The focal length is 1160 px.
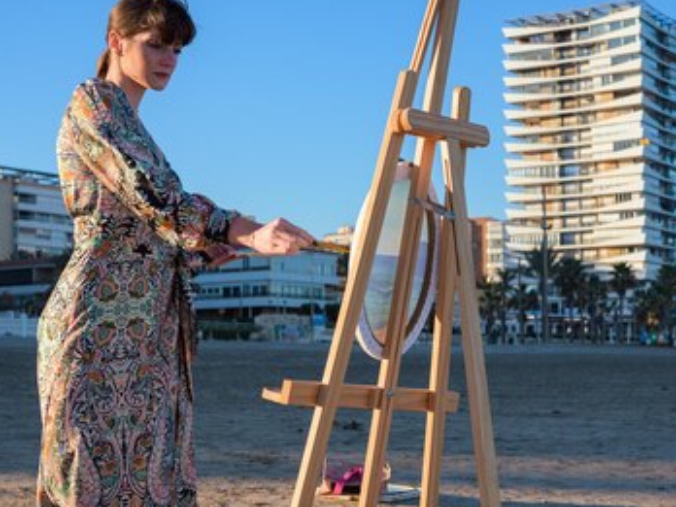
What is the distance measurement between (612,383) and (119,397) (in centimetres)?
2222

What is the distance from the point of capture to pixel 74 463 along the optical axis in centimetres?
273

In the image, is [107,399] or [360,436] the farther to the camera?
[360,436]

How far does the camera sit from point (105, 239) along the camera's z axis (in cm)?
286

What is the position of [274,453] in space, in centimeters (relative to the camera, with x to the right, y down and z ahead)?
(-50, 158, 918)

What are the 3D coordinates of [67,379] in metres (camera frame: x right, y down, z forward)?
(-0.64, 0.30, 2.76)

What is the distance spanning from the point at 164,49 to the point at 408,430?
8777mm

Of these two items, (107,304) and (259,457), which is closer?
(107,304)

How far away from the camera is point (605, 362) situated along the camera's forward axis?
1701 inches

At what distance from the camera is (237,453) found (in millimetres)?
9179

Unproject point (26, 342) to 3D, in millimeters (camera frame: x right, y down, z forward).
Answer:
(-11710, 3361, 44167)

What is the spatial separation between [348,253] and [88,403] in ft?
2.46

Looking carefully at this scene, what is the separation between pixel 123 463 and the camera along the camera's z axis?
2753 mm

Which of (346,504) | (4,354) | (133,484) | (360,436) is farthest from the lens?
(4,354)

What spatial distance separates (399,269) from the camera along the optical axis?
3.16m

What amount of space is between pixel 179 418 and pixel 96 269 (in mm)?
421

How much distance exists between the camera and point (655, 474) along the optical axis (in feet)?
26.5

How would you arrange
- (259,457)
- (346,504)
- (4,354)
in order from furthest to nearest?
(4,354) > (259,457) > (346,504)

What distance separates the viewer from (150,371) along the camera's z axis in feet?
9.25

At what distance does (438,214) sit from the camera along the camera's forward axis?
312 centimetres

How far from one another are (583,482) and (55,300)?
5.43m

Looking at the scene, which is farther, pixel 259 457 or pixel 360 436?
pixel 360 436

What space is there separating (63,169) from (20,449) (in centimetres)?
675
